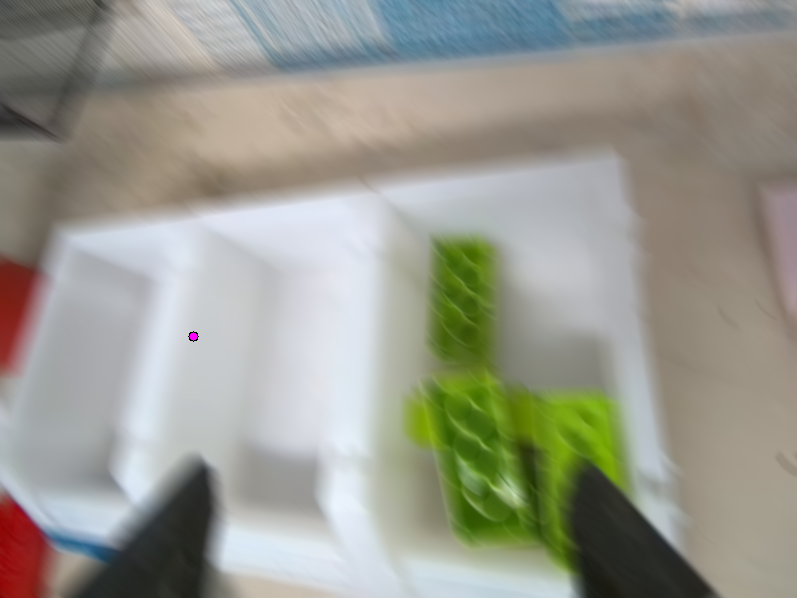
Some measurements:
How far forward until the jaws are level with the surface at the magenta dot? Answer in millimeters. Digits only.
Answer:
156
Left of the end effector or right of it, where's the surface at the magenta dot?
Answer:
left
